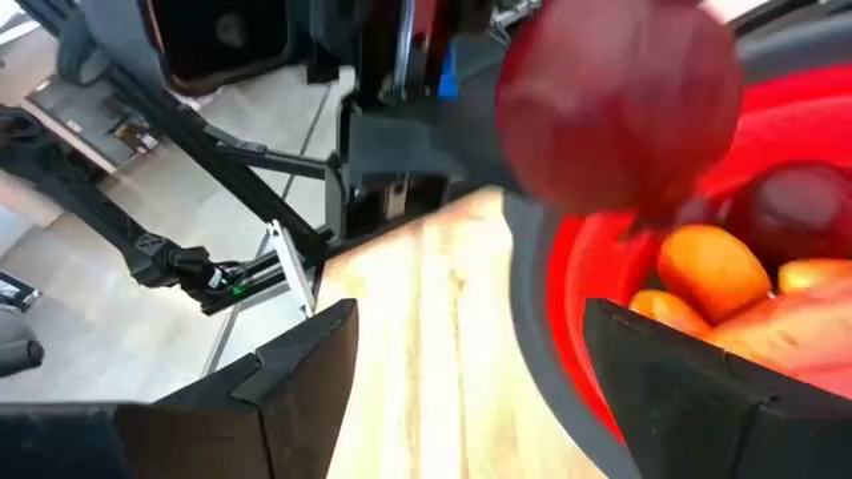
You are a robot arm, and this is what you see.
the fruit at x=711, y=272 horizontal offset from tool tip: 103 millimetres to the right
